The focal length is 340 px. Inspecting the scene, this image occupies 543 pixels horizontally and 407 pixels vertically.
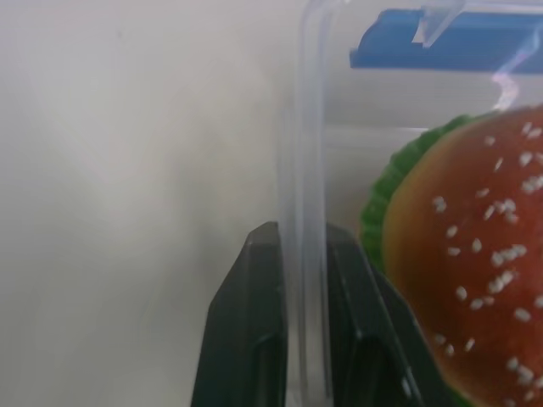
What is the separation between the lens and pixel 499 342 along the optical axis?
0.235ft

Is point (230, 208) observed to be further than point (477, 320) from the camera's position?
Yes

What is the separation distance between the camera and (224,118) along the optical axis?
13.1cm

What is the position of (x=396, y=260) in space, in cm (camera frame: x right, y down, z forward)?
(3.2, 1.5, 8.7)

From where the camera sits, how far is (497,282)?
0.072 m

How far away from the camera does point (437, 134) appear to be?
0.350ft

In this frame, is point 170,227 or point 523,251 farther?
point 170,227

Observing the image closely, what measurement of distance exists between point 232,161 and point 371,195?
0.174ft

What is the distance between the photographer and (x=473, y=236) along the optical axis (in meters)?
0.076

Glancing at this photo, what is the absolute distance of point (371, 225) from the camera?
10.8 centimetres

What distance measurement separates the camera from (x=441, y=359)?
0.079m

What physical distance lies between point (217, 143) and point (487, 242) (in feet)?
0.309

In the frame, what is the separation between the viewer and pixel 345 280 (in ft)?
0.227

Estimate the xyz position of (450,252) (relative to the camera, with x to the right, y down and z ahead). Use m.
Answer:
(0.041, 0.011, 0.077)

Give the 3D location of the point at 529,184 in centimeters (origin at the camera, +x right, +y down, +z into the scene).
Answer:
(5.9, -0.5, 7.6)

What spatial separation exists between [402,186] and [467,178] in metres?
0.018

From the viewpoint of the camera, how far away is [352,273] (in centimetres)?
7.1

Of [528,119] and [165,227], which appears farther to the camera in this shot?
[165,227]

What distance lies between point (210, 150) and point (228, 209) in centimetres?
2.4

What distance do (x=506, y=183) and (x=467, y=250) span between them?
19 millimetres

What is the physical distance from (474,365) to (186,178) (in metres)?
0.105
